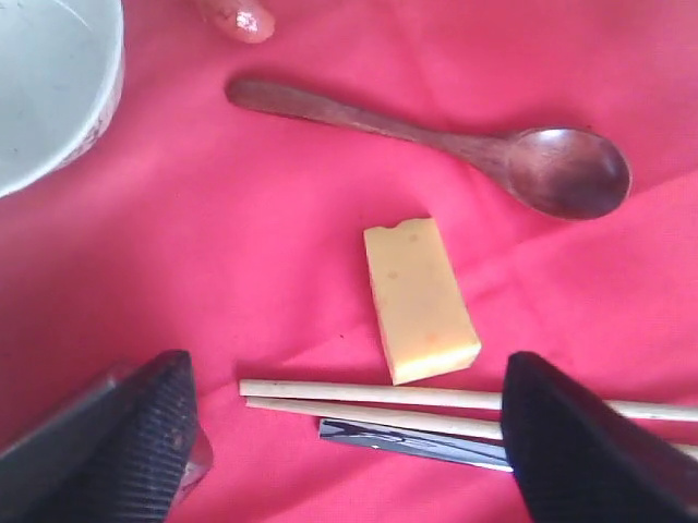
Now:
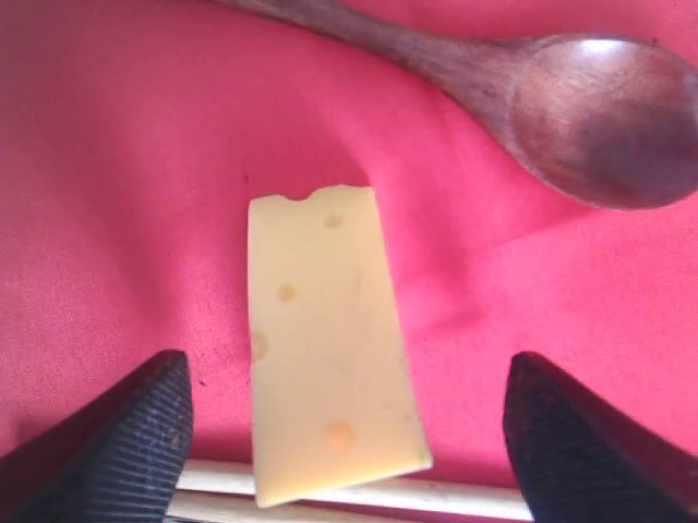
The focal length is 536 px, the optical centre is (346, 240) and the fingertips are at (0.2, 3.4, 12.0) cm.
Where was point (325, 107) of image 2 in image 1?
[403, 177]
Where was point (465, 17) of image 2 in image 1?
[477, 123]
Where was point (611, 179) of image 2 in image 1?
[571, 205]
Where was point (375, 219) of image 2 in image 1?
[437, 235]
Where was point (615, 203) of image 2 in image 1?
[574, 217]
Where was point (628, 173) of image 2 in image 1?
[580, 200]
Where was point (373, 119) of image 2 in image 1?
[430, 181]
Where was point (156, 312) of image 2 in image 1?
[314, 295]
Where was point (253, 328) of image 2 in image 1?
[377, 293]
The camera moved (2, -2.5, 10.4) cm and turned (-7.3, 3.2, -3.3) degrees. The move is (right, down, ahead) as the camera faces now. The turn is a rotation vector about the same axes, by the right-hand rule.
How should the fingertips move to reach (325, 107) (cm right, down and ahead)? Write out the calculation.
Same point in image 1: (403, 177)
Lens distortion: small
With the camera's turn undone = (403, 177) rotated by (7.3, -3.2, 3.3) degrees = (379, 109)
Shift in x = 379 - 325 = 54 px
Pixels from centre = 379 - 346 = 33 px
Depth = (focal length × move right - pixels from centre × move ahead) / shift = (536 × 2 - 33 × 10.4) / 54 = (1072 - 343.2) / 54 = 728.8 / 54 = 13.5 cm
Right of the camera = (x - centre x) × depth / focal length = (325 - 346) × 13.5 / 536 = -0.5 cm
Down from the camera = (y - centre y) × depth / focal length = (107 - 240) × 13.5 / 536 = -3.3 cm
Offset = (right, down, depth) - fingertips = (-0.5, -3.3, 13.5) - (0.2, 3.4, 12.0) = (-0.7, -6.7, 1.5) cm
Between the fingers? no
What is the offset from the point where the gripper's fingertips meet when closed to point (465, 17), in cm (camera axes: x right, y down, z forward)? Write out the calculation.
Same point in image 1: (477, 123)
Lens distortion: small
With the camera's turn undone = (477, 123) rotated by (7.3, -3.2, 3.3) degrees = (458, 58)
Shift in y = 58 - 17 = 41 px
Pixels from centre = 58 - 240 = -182 px
Depth = (focal length × move down - pixels from centre × move ahead) / shift = (536 × (-2.5) - (-182) × 10.4) / 41 = (-1340 - (-1892.8)) / 41 = 552.8 / 41 = 13.5 cm
Right of the camera = (x - centre x) × depth / focal length = (465 - 346) × 13.5 / 536 = 3.0 cm
Down from the camera = (y - centre y) × depth / focal length = (17 - 240) × 13.5 / 536 = -5.6 cm
Offset = (right, down, depth) - fingertips = (3.0, -5.6, 13.5) - (0.2, 3.4, 12.0) = (2.8, -9.0, 1.5) cm
Between the fingers? no
